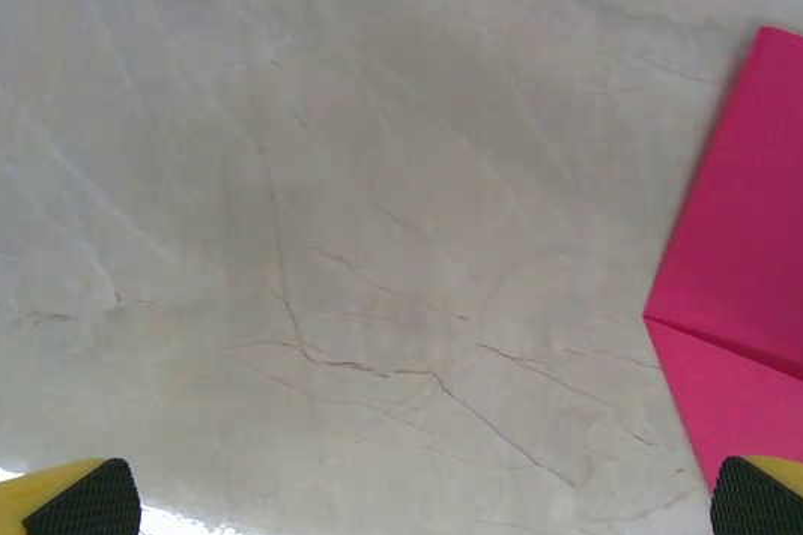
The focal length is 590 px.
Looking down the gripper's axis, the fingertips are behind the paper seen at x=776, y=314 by 0.099 meters.
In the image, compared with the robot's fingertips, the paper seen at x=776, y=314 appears higher.
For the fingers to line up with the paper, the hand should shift 0.118 meters right.
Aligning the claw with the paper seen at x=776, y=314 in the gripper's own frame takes 0.118 meters right and 0.028 meters down.
